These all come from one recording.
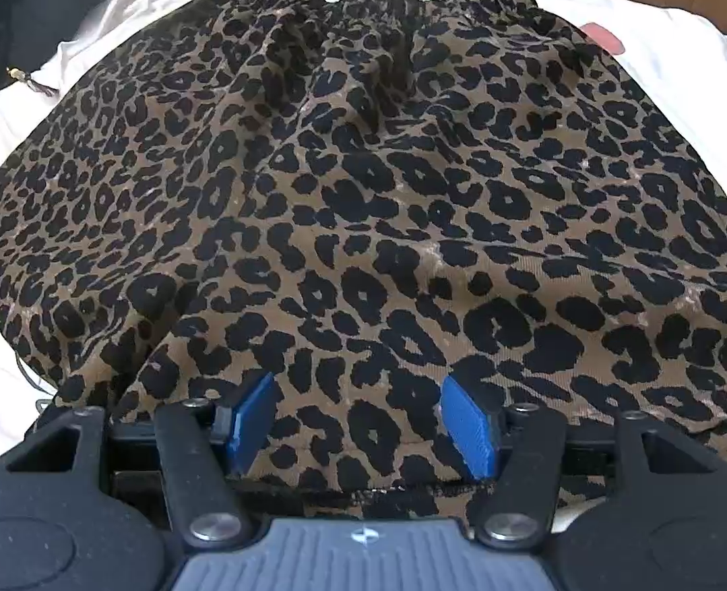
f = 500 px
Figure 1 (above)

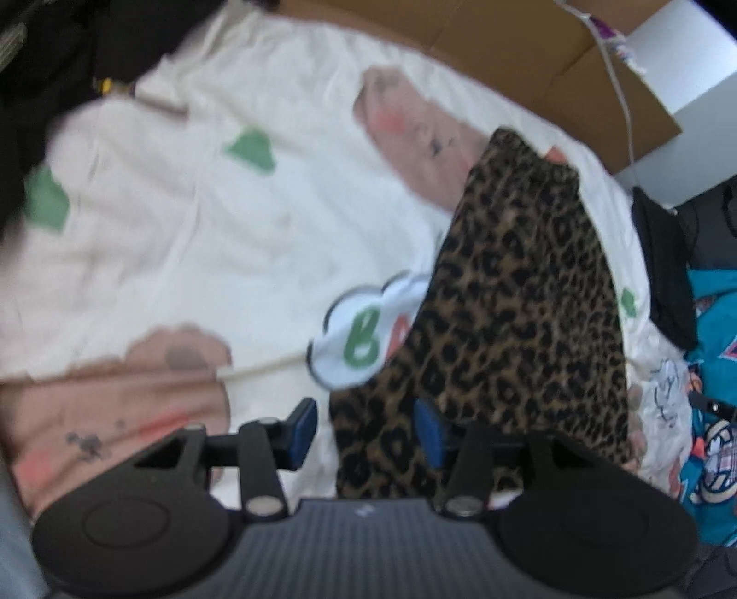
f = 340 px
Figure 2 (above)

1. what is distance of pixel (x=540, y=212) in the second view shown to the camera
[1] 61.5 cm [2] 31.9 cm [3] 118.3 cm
2
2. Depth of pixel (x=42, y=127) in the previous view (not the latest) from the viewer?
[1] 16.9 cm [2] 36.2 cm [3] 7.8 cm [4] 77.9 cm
2
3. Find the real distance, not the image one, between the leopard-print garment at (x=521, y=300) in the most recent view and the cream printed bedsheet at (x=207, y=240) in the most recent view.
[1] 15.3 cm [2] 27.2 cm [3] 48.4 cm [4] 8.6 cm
2
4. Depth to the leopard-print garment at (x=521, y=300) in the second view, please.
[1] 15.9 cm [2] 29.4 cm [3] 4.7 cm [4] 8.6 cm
2
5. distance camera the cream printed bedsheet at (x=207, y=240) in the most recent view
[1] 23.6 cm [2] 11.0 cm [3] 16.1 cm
1
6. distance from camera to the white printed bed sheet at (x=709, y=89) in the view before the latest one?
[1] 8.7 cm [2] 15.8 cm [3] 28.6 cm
3
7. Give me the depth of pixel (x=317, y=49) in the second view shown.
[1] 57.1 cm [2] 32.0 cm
2
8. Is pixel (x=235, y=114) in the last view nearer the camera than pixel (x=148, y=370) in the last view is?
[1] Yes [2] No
2
